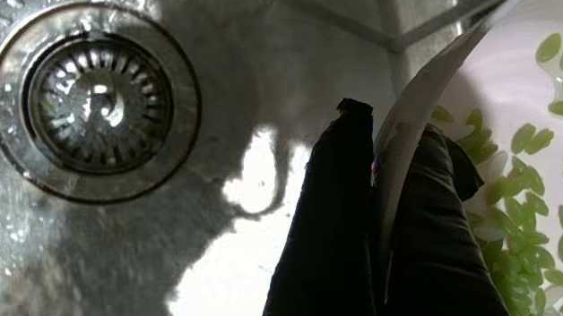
Input: Let me know the depth of the round drain strainer at (93, 100).
Output: 33.4 centimeters
Input: How far from the point at (280, 131) is the round drain strainer at (93, 100)?
Output: 10.6 centimeters
Input: What distance is there between the point at (41, 35) and the point at (271, 192)?
Output: 15.3 centimeters
Input: Is the separation between the point at (151, 175) and the camera under 20 centimeters? Yes or no?
Output: no
Input: how far away is the point at (84, 16) from the camera in this shot
Output: 32.8 centimeters
Input: Camera distance of the point at (280, 131)?
Output: 35.3 centimeters
Input: Where along the depth axis is the point at (108, 159), counting from the camera?
Output: 33.9 centimeters
